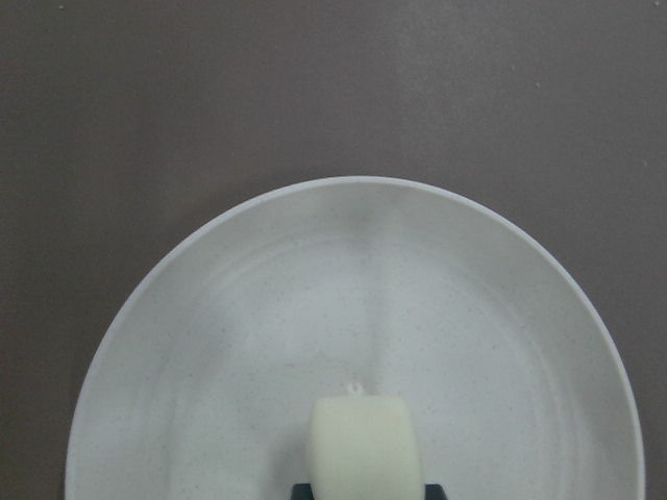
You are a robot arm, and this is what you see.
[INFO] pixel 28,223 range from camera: 0.193m
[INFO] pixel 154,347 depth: 0.172m
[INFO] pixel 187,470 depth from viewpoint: 0.175m
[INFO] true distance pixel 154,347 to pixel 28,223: 0.077m
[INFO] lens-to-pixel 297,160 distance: 0.210m
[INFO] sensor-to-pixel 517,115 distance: 0.226m
